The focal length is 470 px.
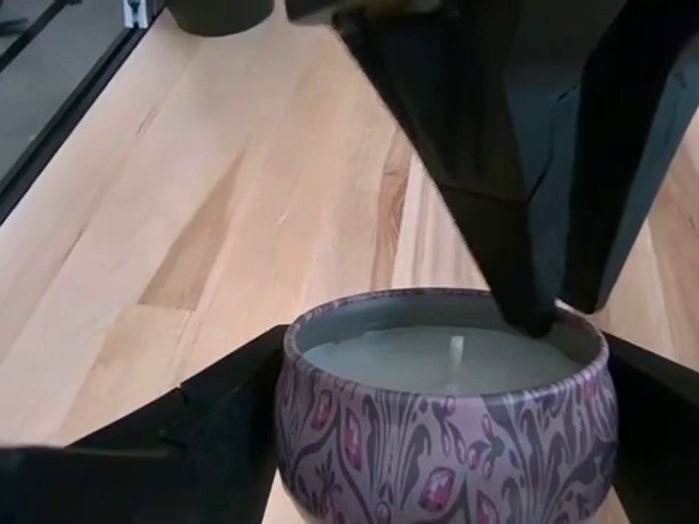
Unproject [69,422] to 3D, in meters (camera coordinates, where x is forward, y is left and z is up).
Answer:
(0.216, 0.120, -0.070)

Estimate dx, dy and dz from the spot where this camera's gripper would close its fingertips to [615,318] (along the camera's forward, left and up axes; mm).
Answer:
(100, -102, -7)

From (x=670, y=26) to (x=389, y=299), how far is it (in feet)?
0.240

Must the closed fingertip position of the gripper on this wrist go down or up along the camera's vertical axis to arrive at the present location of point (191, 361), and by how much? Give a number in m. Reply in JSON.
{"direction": "down", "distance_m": 0.027}

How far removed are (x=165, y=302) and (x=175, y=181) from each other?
0.085 metres

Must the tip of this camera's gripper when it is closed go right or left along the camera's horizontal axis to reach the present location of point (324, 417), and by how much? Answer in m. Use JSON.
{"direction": "left", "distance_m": 0.025}

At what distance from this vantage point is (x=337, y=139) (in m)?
0.297

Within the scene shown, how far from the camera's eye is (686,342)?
0.196 metres

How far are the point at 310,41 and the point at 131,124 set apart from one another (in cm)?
14.2

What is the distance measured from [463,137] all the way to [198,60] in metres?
0.337

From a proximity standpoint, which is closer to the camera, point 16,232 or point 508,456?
point 508,456

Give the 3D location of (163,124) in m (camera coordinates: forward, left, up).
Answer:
(0.326, 0.122, 0.091)

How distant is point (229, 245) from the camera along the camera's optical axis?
26.0 cm

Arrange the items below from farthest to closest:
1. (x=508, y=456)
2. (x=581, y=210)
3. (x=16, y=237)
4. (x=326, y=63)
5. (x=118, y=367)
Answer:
(x=326, y=63)
(x=16, y=237)
(x=118, y=367)
(x=581, y=210)
(x=508, y=456)

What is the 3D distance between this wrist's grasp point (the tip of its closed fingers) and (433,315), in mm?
7

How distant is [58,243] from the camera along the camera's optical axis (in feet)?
0.903

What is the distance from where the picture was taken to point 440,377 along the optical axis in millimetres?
92

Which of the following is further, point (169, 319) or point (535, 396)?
point (169, 319)

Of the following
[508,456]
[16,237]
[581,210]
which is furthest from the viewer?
[16,237]

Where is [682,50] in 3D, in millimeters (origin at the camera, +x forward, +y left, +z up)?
(72, -55, 35)

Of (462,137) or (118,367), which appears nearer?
(462,137)

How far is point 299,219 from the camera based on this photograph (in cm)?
26.5

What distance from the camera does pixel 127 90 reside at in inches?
13.83

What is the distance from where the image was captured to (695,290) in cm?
20.9

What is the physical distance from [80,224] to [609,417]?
0.289 meters

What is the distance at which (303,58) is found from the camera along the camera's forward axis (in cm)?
35.0

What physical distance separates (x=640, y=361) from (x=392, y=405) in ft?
0.159
